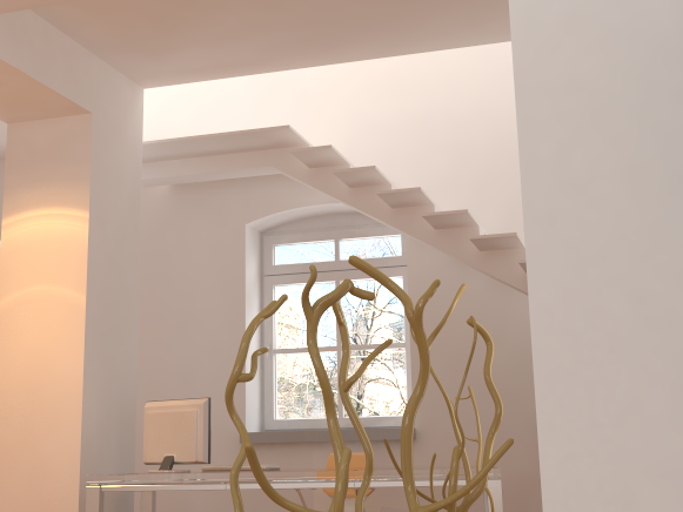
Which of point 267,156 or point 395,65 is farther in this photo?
point 395,65

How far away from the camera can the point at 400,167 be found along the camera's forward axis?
801 cm

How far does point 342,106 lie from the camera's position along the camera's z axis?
8.23 metres

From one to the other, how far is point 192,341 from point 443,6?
3528 millimetres

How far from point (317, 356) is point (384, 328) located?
8.69 metres

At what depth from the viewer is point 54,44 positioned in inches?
245

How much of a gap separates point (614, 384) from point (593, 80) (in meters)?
0.35

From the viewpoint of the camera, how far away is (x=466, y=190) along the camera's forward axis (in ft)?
25.7

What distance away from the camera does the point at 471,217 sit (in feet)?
22.4

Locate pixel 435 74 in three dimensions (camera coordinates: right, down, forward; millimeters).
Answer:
(733, -1415, 8063)

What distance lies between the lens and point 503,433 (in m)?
7.46

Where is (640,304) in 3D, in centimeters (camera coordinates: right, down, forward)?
(32, 5, 114)

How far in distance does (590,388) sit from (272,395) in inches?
288

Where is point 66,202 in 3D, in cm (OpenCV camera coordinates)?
(-174, -34, 657)

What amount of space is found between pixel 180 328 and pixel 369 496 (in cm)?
199

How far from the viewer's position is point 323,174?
24.5ft

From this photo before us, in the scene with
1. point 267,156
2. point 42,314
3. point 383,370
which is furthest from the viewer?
point 383,370

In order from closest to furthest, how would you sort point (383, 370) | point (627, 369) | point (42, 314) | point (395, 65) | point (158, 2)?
point (627, 369)
point (158, 2)
point (42, 314)
point (395, 65)
point (383, 370)

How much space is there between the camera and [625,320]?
1145 millimetres

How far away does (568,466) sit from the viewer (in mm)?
1137

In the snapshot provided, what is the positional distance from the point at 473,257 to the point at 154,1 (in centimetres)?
270

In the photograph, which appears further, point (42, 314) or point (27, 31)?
point (42, 314)

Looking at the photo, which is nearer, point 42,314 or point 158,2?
point 158,2
